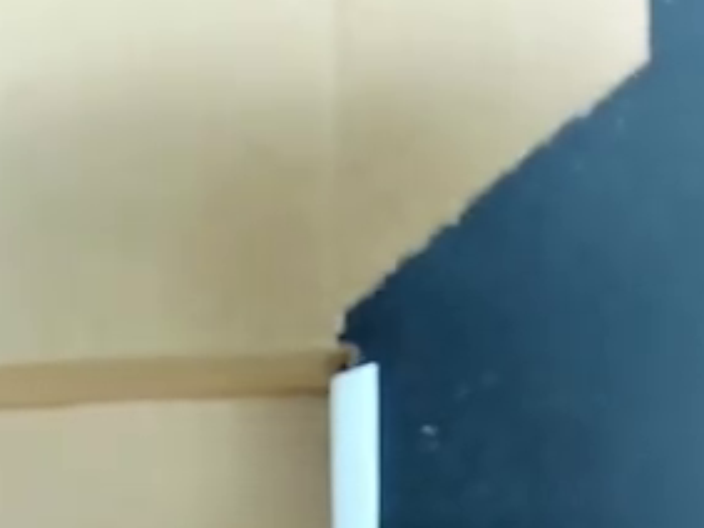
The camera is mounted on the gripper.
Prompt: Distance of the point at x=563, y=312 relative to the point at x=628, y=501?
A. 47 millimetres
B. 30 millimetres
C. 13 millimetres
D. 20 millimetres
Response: A.

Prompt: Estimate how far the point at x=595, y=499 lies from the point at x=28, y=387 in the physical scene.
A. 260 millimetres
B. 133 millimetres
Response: B.

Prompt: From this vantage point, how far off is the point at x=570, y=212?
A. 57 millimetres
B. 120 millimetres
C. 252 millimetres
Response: B.

